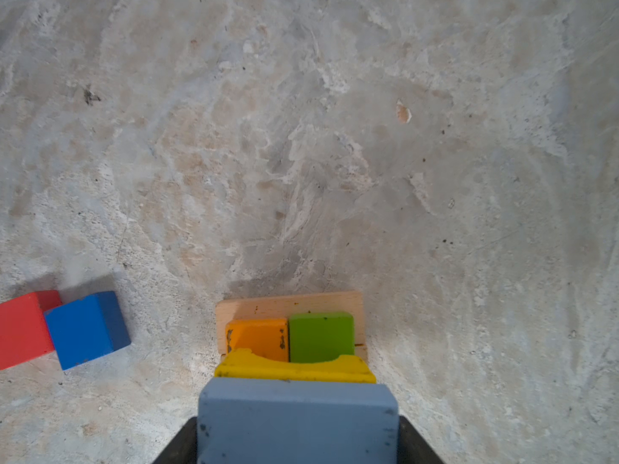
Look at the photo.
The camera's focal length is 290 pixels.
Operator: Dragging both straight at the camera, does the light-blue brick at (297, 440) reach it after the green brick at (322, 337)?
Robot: no
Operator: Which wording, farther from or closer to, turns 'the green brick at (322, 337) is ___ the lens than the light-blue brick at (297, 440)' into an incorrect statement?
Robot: closer to
